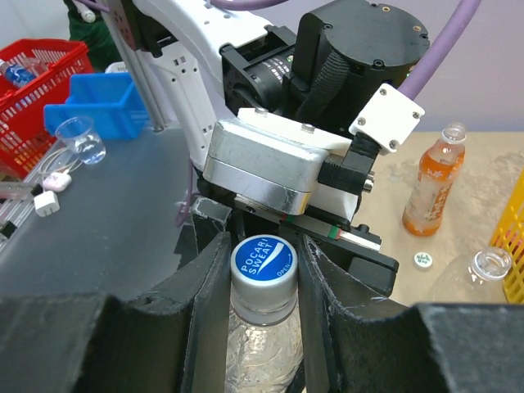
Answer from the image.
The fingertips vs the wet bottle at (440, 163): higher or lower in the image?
lower
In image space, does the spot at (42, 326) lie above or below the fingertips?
below
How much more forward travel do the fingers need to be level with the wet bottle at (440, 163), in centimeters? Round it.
25cm
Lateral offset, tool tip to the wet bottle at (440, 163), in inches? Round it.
10in to the right
